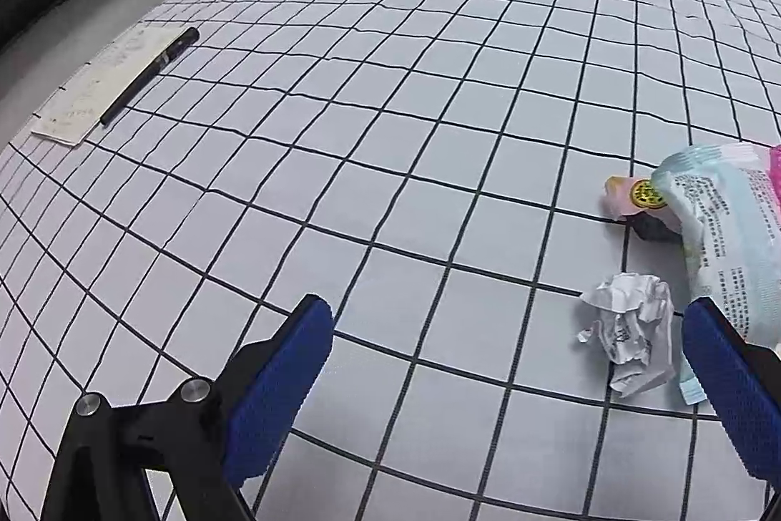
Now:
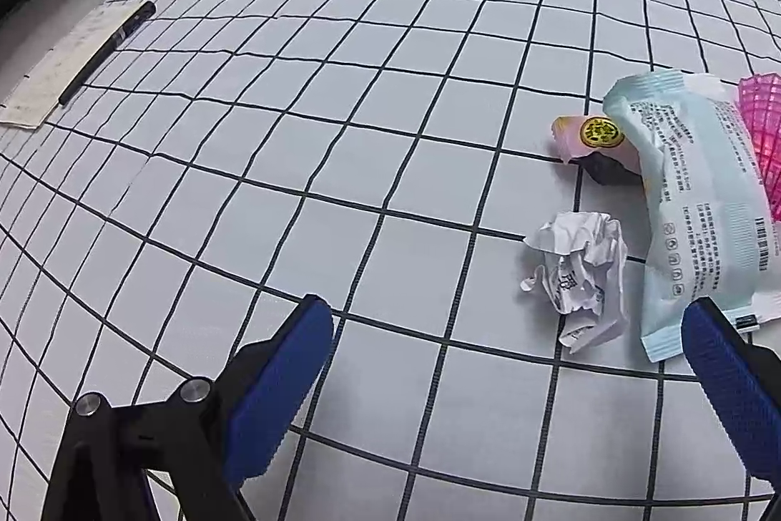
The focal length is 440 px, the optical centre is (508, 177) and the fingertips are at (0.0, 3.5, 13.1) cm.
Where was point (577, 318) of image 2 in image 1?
[628, 367]
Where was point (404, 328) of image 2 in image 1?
[471, 373]
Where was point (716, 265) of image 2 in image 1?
[746, 321]
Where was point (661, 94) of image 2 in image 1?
[700, 165]
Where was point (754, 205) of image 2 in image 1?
out of view
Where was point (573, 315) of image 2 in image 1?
[626, 364]
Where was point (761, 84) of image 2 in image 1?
out of view
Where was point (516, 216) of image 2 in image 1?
[572, 273]
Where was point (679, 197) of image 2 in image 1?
[716, 263]
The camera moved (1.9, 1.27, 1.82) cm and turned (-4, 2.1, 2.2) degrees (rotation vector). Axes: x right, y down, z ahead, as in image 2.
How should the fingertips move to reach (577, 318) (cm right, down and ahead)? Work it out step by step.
Match in image 1: (628, 367)
Lens distortion: too large to triangulate
Depth: about 14.4 cm
Right of the camera: about 2.4 cm
Down from the camera: about 4.8 cm
From the fingertips = (right, down, depth) - fingertips = (2.4, 4.8, 14.4) - (0.0, 3.5, 13.1) = (2.4, 1.3, 1.3) cm
Between the fingers? maybe
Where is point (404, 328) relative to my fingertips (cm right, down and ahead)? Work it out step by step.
Match in image 1: (471, 373)
Lens distortion: small
With the camera's turn undone = (471, 373) rotated by (4, -2.1, -2.2) degrees = (463, 339)
Disparity in x = 463 - 404 = 59 px
Pixels from centre = 463 - 508 = -45 px
Depth = (focal length * move right - pixels from centre * move ahead) / disparity = (440 * 1.9 - (-45) * 1.82) / 59 = (836 - (-81.9)) / 59 = 917.9 / 59 = 15.6 cm
Right of the camera: about -3.9 cm
Down from the camera: about 5.7 cm
From the fingertips = (right, down, depth) - fingertips = (-3.9, 5.7, 15.6) - (0.0, 3.5, 13.1) = (-3.9, 2.2, 2.5) cm
Between the fingers? no
